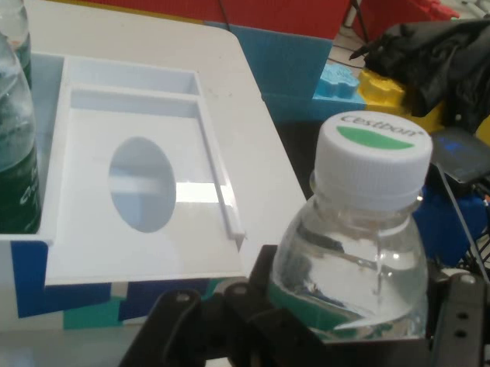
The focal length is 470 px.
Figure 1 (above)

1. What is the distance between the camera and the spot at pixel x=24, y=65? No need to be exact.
~31 centimetres.
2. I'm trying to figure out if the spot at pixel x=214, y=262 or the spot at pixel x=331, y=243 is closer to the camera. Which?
The spot at pixel x=331, y=243.
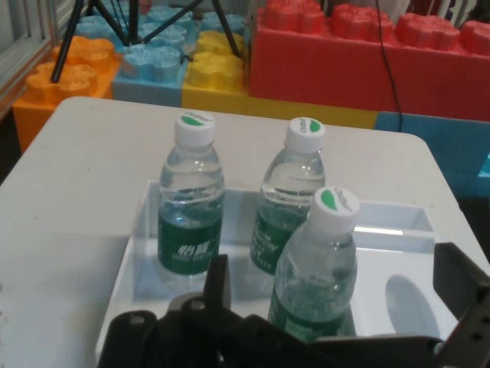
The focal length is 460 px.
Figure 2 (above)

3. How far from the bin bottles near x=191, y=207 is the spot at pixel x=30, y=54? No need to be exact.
~75 centimetres.
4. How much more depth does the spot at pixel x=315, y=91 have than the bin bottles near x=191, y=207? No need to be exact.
~63 centimetres.
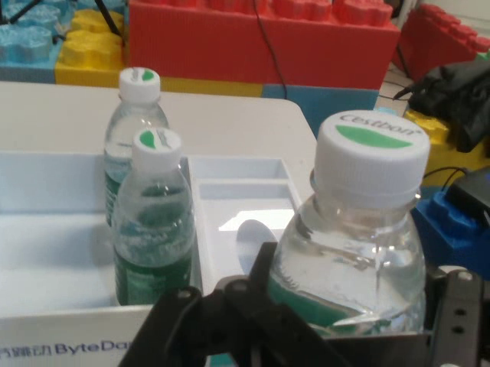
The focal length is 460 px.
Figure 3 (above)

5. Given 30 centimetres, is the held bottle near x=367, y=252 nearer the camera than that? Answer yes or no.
Yes.
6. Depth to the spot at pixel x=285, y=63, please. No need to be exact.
~105 centimetres.
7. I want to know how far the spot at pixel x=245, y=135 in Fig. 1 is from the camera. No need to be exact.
~50 centimetres.
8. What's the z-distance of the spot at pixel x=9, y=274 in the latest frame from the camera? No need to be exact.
~42 centimetres.
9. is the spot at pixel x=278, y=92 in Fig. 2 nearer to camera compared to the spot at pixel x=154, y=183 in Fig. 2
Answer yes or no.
No.
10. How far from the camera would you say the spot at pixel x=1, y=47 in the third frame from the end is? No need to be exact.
~22 centimetres.
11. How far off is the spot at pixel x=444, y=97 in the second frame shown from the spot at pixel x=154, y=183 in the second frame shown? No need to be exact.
~80 centimetres.
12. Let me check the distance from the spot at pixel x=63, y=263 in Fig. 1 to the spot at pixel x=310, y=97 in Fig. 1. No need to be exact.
~97 centimetres.
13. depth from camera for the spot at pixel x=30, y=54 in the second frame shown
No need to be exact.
~97 centimetres.
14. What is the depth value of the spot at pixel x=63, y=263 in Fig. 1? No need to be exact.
~23 centimetres.
